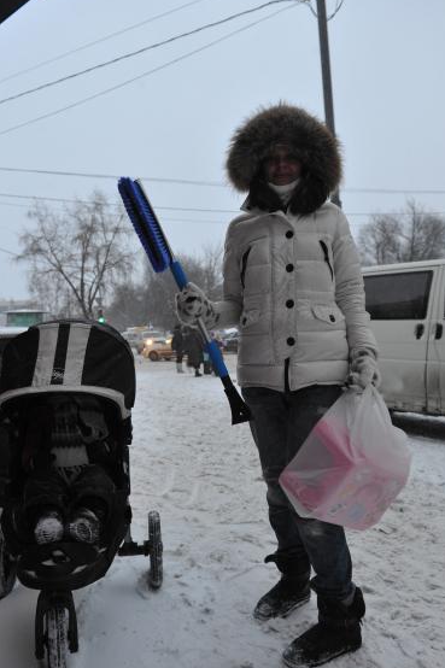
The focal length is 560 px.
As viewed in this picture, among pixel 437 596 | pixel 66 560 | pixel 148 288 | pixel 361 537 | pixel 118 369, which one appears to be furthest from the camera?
pixel 148 288

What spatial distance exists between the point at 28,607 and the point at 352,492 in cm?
161

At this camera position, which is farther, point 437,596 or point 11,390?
point 437,596

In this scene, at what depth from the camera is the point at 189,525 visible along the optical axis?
12.5ft

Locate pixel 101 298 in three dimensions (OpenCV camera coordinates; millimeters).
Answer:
(-7767, -2288, 35864)

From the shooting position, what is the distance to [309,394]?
2324 millimetres

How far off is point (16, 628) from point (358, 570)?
179 centimetres

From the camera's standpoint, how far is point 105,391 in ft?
7.23

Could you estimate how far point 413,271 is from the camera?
6.65m

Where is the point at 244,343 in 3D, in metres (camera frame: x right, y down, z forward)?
(0.10, 0.04, 2.55)

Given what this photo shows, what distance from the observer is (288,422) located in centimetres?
242

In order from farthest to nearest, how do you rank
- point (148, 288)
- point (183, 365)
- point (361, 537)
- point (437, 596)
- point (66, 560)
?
point (148, 288) > point (183, 365) > point (361, 537) > point (437, 596) > point (66, 560)

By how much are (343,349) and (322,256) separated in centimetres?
41

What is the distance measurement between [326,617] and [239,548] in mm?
1138

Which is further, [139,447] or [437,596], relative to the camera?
[139,447]

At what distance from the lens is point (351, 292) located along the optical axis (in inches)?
97.0

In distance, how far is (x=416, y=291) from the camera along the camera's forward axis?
21.6 ft

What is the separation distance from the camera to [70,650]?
2.16 meters

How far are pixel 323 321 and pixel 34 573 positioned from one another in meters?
1.46

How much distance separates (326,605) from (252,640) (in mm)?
382

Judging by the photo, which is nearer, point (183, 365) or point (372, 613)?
point (372, 613)

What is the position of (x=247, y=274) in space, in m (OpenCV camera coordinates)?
(0.11, -0.27, 2.52)

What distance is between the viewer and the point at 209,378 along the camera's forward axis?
15.7m
